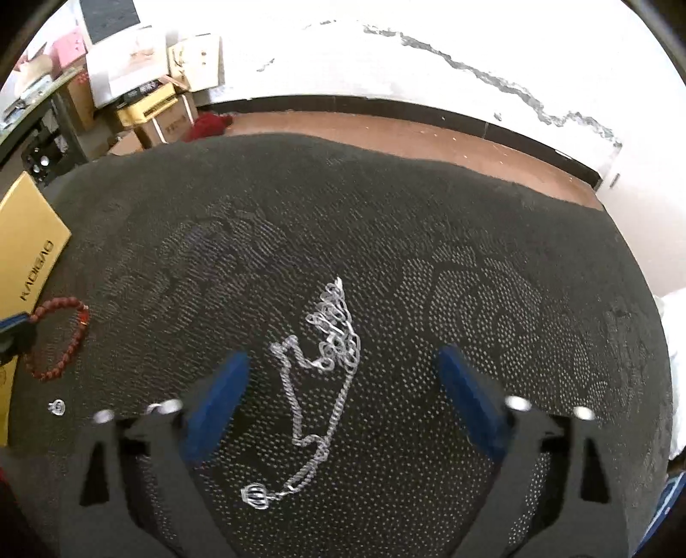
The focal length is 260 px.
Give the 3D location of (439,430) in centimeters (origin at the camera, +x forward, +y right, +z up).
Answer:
(9.6, 4.1, -6.4)

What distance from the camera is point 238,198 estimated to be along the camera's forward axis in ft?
0.564

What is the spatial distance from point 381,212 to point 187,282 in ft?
0.416

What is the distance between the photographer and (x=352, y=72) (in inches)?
38.07

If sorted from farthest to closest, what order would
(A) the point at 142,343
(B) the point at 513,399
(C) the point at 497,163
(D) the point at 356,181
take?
(C) the point at 497,163, (D) the point at 356,181, (A) the point at 142,343, (B) the point at 513,399

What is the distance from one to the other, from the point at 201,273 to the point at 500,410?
160 millimetres

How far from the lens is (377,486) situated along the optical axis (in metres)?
0.084

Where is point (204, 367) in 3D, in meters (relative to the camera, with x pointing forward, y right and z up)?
(0.110, -0.069, -0.042)

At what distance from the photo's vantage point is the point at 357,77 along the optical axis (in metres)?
0.985

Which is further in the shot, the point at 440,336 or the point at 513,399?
the point at 440,336

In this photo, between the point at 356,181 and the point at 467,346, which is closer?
the point at 467,346

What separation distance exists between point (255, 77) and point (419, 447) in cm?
159.4

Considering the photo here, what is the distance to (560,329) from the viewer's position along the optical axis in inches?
4.61

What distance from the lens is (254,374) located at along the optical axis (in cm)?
11.0

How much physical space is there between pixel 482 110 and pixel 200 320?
1.388 meters

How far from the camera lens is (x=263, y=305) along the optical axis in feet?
0.421

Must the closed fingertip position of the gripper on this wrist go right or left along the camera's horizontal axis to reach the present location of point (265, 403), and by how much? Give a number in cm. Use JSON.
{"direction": "left", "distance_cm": 3.6}

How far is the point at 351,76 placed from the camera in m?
0.987

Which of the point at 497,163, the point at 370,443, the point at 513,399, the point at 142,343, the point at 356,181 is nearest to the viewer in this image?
the point at 513,399

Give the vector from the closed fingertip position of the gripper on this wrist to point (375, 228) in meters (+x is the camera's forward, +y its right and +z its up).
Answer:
(0.025, 0.017, 0.068)

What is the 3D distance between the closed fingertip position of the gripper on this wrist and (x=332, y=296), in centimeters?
3.0

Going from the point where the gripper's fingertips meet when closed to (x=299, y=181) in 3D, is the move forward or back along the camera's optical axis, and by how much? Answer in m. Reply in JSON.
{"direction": "forward", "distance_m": 0.051}

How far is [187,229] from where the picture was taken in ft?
0.517

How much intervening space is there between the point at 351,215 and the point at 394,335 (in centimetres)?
8.0

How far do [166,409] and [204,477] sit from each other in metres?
0.049

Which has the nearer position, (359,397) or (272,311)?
(359,397)

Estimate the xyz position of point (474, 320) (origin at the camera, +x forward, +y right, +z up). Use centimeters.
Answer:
(12.3, 6.6, -2.0)
